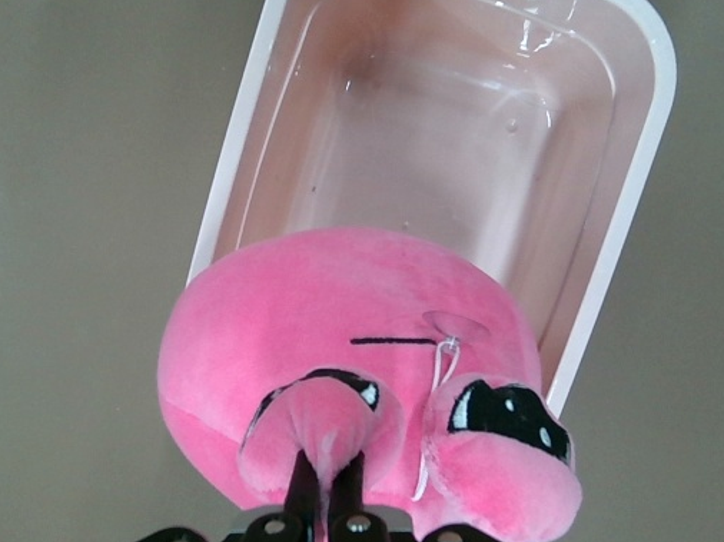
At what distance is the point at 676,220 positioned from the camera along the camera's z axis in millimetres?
450

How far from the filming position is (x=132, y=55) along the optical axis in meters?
0.462

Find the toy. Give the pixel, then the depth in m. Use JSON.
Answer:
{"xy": [335, 328], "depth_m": 0.209}

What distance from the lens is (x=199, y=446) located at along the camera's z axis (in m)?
0.211

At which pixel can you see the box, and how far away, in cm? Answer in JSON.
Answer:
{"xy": [627, 206], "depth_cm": 31.1}

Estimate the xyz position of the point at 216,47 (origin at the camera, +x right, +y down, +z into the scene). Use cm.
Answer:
(-11.9, -18.3, 45.7)

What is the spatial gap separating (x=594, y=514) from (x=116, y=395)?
1.428 ft

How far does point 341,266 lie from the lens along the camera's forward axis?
0.740 ft

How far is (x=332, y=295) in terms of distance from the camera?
0.711 ft

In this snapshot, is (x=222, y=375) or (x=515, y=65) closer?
(x=222, y=375)

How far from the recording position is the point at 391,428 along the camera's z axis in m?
0.165

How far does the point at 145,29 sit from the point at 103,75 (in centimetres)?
5.2

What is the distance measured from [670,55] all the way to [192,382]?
0.298 meters

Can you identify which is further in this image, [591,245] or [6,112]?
[6,112]

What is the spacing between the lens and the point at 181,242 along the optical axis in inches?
18.67

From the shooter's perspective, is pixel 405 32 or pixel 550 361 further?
pixel 405 32

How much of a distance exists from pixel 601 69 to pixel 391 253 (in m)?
0.227

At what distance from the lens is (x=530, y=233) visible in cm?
44.8

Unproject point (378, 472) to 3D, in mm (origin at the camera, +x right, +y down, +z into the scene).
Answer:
(5, 58, 157)
